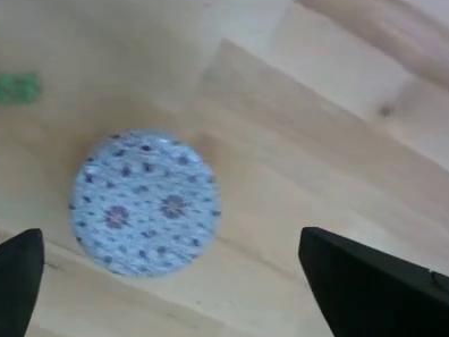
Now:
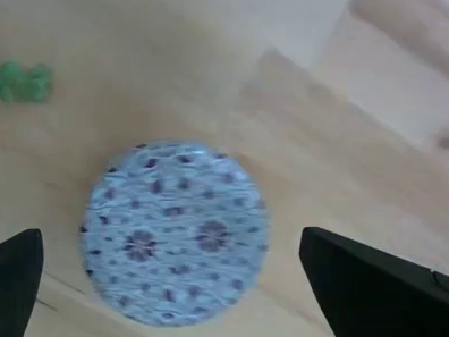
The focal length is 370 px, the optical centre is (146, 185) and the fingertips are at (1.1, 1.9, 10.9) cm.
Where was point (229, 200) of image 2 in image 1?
[185, 178]
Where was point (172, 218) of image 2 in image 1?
[140, 195]
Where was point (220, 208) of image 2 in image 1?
[178, 184]
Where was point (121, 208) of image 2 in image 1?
[100, 189]
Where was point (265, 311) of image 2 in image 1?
[228, 261]
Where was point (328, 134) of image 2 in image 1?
[279, 111]
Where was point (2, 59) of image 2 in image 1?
out of view
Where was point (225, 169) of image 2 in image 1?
[180, 154]
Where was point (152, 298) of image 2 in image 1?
[130, 257]
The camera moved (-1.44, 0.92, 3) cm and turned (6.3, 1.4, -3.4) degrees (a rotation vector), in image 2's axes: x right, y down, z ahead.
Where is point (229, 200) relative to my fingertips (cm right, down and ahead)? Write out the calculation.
In image 1: (185, 178)
Lens distortion: small
Without the rotation = (185, 178) rotated by (-6.3, -1.4, 3.4) degrees = (175, 221)
Disparity in x = 175 - 229 = -54 px
Pixels from centre = 175 - 146 = 29 px
Depth = (focal length * move right - pixels from centre * move ahead) / disparity = (370 * (-1.44) - 29 * 3) / (-54) = (-532.8 - 87) / (-54) = -619.8 / (-54) = 11.5 cm
Right of the camera = (x - centre x) * depth / focal length = (229 - 146) * 11.5 / 370 = 2.6 cm
Down from the camera = (y - centre y) * depth / focal length = (200 - 185) * 11.5 / 370 = 0.5 cm
From the fingertips = (right, down, depth) - fingertips = (2.6, 0.5, 11.5) - (1.1, 1.9, 10.9) = (1.5, -1.4, 0.6) cm
Between the fingers? maybe
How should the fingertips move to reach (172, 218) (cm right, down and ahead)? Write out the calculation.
In image 1: (140, 195)
Lens distortion: small
Without the rotation = (140, 195) rotated by (-6.3, -1.4, 3.4) degrees = (129, 235)
Disparity in x = 129 - 172 = -43 px
Pixels from centre = 129 - 146 = -17 px
Depth = (focal length * move right - pixels from centre * move ahead) / disparity = (370 * (-1.44) - (-17) * 3) / (-43) = (-532.8 - (-51)) / (-43) = -481.8 / (-43) = 11.2 cm
Right of the camera = (x - centre x) * depth / focal length = (172 - 146) * 11.2 / 370 = 0.8 cm
Down from the camera = (y - centre y) * depth / focal length = (218 - 185) * 11.2 / 370 = 1.0 cm
From the fingertips = (right, down, depth) - fingertips = (0.8, 1.0, 11.2) - (1.1, 1.9, 10.9) = (-0.3, -0.9, 0.3) cm
Between the fingers? maybe
